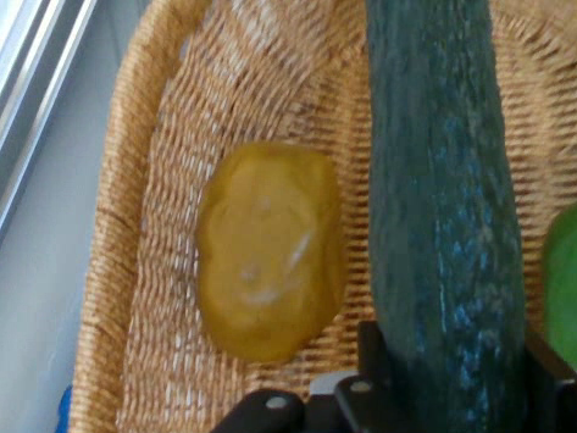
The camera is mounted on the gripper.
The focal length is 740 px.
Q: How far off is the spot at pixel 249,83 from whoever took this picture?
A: 33.3 cm.
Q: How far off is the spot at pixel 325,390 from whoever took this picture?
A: 14.5 cm.
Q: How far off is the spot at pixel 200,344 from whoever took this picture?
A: 31.6 cm.
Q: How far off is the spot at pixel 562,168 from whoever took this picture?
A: 31.0 cm.
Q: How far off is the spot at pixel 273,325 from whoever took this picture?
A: 27.4 cm.
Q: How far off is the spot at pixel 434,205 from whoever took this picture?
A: 15.3 cm.
